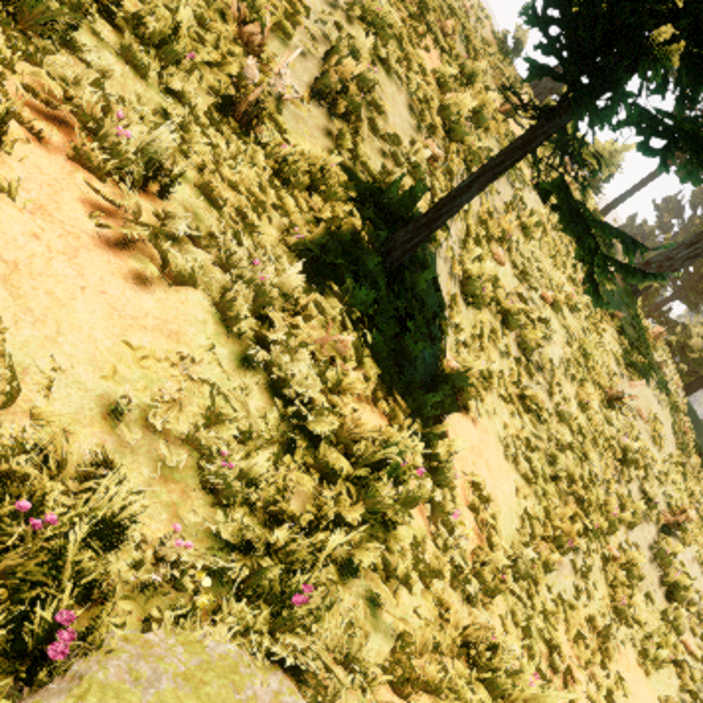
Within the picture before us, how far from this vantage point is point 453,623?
404cm

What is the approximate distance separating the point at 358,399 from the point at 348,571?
158cm

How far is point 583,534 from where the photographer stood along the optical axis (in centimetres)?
977

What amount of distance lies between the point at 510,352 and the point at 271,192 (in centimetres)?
637

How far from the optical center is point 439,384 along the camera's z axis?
722 centimetres

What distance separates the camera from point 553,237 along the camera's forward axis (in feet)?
48.7

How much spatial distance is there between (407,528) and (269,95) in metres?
4.72

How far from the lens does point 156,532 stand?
3012mm

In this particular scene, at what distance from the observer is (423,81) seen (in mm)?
9735

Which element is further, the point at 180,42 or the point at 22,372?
the point at 180,42

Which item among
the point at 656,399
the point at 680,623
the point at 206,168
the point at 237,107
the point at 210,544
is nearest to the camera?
the point at 210,544

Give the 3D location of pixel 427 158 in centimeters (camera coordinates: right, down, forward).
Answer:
(108, -256, 910)

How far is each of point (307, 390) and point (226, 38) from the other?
4204 mm

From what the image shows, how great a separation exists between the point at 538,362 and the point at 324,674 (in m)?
9.07

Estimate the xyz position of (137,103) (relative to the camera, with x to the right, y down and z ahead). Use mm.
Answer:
(-1479, -1684, 4859)

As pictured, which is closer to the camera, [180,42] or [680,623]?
[180,42]

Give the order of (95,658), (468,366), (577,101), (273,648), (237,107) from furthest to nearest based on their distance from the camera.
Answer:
(468,366) → (237,107) → (577,101) → (273,648) → (95,658)

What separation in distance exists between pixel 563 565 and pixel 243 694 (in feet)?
25.8

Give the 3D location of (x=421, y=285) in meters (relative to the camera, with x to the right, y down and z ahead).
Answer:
(0.78, -0.67, 6.98)

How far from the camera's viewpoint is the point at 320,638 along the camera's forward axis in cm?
316

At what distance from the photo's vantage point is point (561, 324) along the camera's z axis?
12910 millimetres

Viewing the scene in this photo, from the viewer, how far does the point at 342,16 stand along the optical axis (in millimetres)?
8670

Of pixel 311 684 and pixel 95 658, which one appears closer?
pixel 95 658
